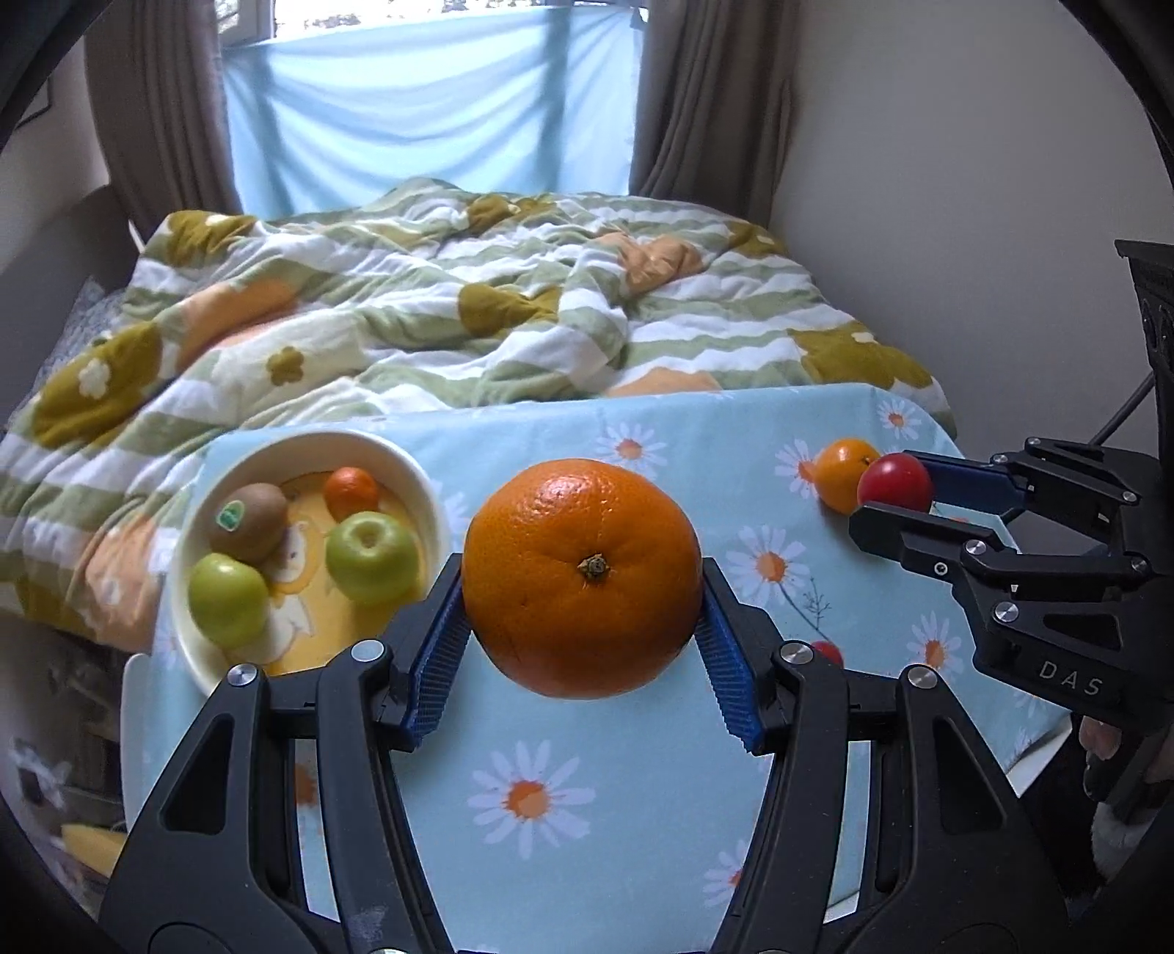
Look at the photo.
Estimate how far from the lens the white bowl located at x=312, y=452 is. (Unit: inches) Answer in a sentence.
In camera coordinates, the white bowl located at x=312, y=452 has a depth of 10.8 in.
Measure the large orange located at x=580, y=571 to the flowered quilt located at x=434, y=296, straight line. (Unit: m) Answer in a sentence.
Going straight from the large orange located at x=580, y=571 to the flowered quilt located at x=434, y=296 covers 0.689 m.
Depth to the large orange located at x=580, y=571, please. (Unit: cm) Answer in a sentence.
The camera is separated from the large orange located at x=580, y=571 by 8.6 cm.
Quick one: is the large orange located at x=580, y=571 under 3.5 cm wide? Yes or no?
No
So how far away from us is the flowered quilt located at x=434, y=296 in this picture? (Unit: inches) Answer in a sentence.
From the viewpoint of this photo, the flowered quilt located at x=434, y=296 is 26.5 in away.
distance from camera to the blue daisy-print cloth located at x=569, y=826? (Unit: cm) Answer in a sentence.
From the viewpoint of this photo, the blue daisy-print cloth located at x=569, y=826 is 16.9 cm away.
